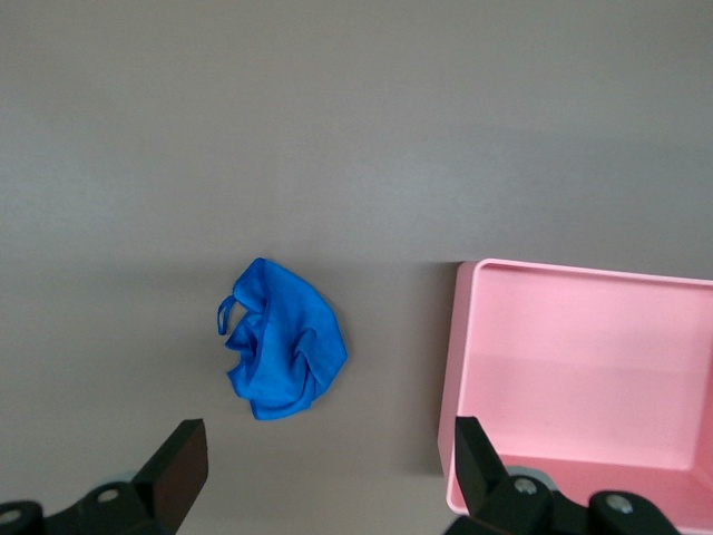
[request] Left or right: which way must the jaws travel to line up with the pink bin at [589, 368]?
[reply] I'm going with right.
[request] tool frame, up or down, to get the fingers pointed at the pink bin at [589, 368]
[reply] It's down in the gripper's frame.
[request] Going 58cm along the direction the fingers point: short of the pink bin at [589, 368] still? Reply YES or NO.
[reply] NO
